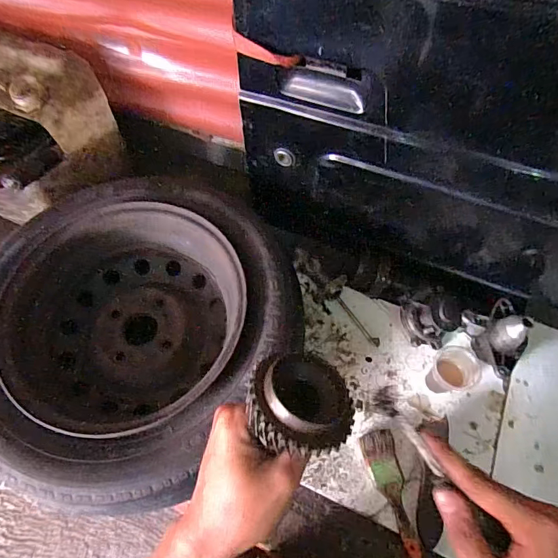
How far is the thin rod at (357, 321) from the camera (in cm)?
80.6
